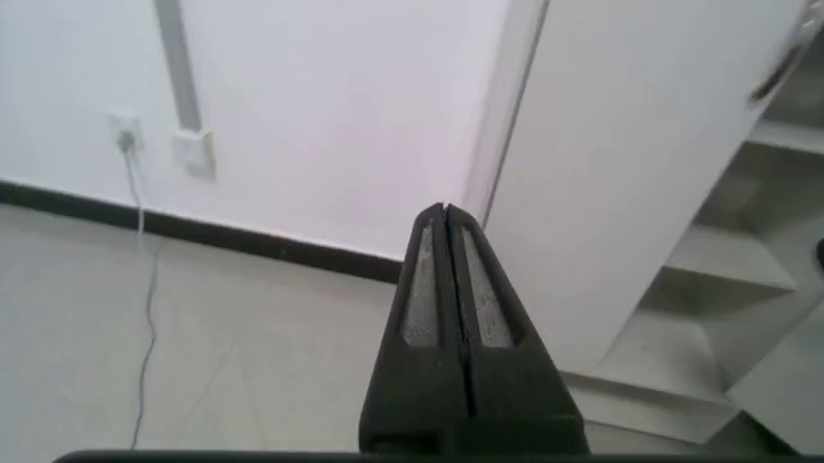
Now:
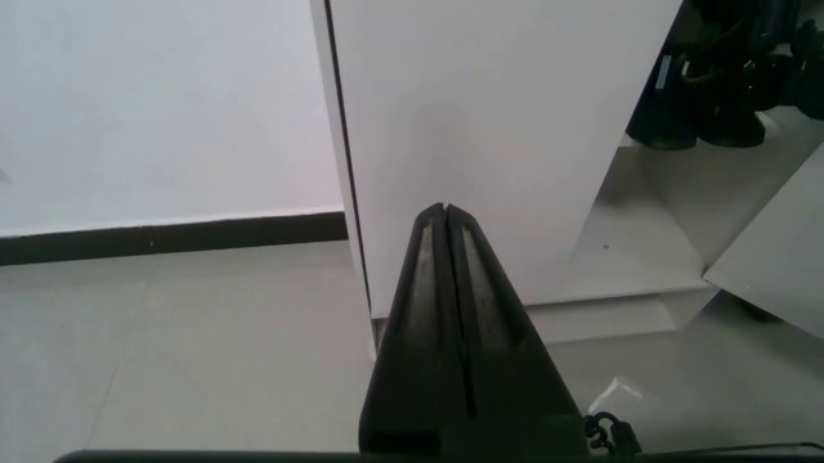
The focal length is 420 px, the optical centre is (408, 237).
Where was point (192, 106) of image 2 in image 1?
[360, 164]
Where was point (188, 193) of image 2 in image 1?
[328, 222]
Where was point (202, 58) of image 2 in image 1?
[381, 136]
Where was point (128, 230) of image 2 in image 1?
[274, 238]
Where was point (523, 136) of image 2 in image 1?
[602, 243]
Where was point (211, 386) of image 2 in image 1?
[308, 371]
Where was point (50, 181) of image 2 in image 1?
[240, 190]
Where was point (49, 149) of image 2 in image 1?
[252, 169]
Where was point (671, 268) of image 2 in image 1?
[697, 378]
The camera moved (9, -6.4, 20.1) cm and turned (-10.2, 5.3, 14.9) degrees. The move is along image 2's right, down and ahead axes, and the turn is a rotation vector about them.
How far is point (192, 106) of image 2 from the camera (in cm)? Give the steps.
Match in image 1: (360, 164)
Lens distortion: small
With the camera's turn undone = (360, 164) rotated by (10.2, -5.3, -14.9) degrees = (289, 104)
Parallax in x = 289 - 192 = 97 px
Pixels from centre = 289 - 408 = -119 px
Depth = (focal length * move right - pixels from centre * move ahead) / parallax = (420 * 9 - (-119) * 20.1) / 97 = (3780 - (-2391.9)) / 97 = 6171.9 / 97 = 63.6 cm
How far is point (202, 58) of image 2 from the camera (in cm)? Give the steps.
Match in image 1: (381, 136)
Lens distortion: small
With the camera's turn undone = (381, 136) rotated by (10.2, -5.3, -14.9) degrees = (302, 68)
Parallax in x = 302 - 202 = 100 px
Pixels from centre = 302 - 408 = -106 px
Depth = (focal length * move right - pixels from centre * move ahead) / parallax = (420 * 9 - (-106) * 20.1) / 100 = (3780 - (-2130.6)) / 100 = 5910.6 / 100 = 59.1 cm
